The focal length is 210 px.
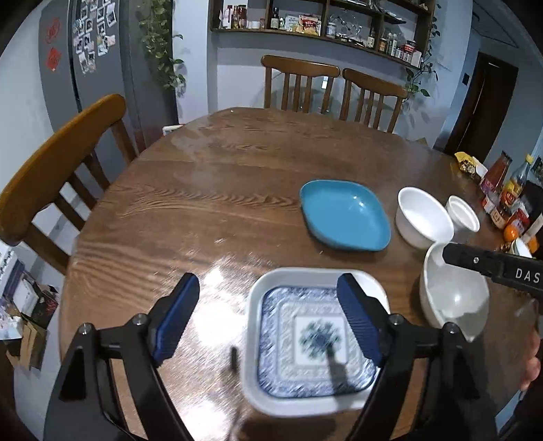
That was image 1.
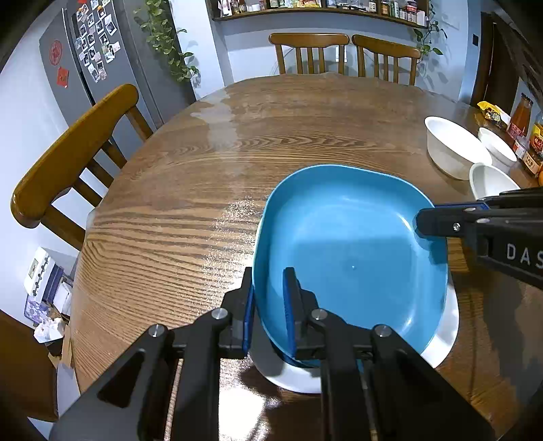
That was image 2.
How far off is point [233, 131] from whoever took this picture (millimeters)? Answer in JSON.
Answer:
{"result_mm": 307}
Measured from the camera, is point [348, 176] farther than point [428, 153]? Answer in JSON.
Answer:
{"result": false}
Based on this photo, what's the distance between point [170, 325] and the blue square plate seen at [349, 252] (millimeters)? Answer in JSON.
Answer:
{"result_mm": 149}
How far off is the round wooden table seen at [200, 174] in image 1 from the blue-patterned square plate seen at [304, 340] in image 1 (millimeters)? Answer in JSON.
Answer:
{"result_mm": 298}
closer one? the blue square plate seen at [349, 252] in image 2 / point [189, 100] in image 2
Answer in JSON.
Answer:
{"result": "blue square plate seen at [349, 252] in image 2"}
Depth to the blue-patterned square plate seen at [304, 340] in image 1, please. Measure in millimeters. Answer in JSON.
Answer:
{"result_mm": 187}
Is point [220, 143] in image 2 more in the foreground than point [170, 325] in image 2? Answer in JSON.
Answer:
{"result": false}
